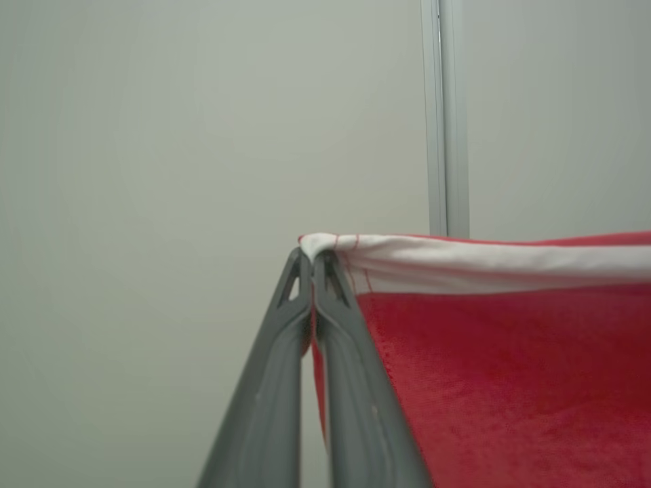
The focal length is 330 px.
1. what is distance of the point at (x=586, y=190) to the camera
1: 37 cm
2: 22 cm
3: 60 cm
4: 99 cm
3
2. How far from the point at (x=145, y=362) is the point at (x=166, y=122)?
1: 93 cm
2: 43 cm
3: 199 cm
2
3. depth from camera for the point at (x=267, y=191)
1: 59 cm
2: 114 cm
1
4. Range to the point at (x=145, y=362)?
1: 382 cm
2: 110 cm
3: 59 cm
4: 205 cm
3
5. Based on this photo, what's the distance between the point at (x=267, y=191) and the point at (x=53, y=465)?
1: 65 cm
2: 38 cm
1
